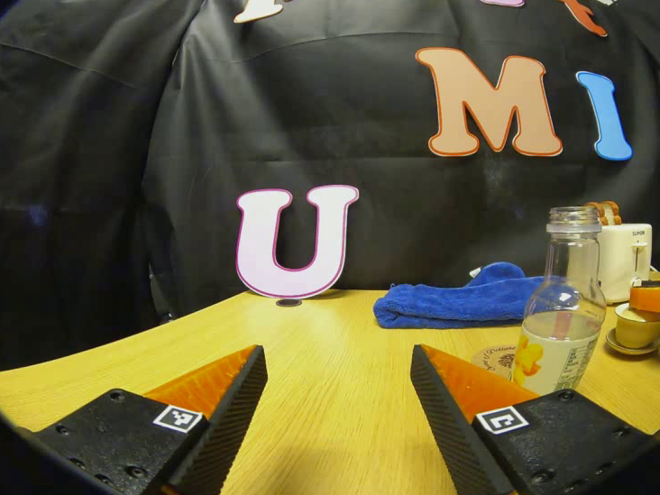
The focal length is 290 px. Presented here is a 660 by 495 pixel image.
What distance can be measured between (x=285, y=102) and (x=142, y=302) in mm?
819

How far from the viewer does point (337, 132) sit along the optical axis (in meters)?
0.706

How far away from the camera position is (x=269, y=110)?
0.741 meters

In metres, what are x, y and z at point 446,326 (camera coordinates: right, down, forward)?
(0.198, 0.159, 0.454)

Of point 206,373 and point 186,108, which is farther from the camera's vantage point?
point 186,108

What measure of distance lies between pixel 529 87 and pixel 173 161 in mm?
1043

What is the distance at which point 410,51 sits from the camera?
1.906 feet

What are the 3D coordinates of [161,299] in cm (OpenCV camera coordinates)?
(-53.8, 20.1, 80.5)

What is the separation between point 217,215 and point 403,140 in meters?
0.560

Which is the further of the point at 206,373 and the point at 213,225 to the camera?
the point at 213,225

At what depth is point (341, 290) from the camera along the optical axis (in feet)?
2.577

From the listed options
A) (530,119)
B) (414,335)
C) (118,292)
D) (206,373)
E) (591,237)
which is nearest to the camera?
(206,373)

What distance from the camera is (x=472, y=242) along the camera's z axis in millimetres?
689

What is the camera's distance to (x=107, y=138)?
0.571 metres

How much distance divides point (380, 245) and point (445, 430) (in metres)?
0.685

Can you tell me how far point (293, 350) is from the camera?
1.319ft

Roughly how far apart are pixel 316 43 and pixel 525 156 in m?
0.686

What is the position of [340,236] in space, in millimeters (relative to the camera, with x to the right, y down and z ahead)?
(26, -30, 725)

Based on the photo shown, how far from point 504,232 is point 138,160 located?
3.508ft

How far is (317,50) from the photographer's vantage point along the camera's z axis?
0.646 m

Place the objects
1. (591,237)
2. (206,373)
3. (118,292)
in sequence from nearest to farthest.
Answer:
1. (206,373)
2. (591,237)
3. (118,292)

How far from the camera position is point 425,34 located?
0.560m

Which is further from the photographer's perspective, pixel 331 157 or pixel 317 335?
pixel 331 157
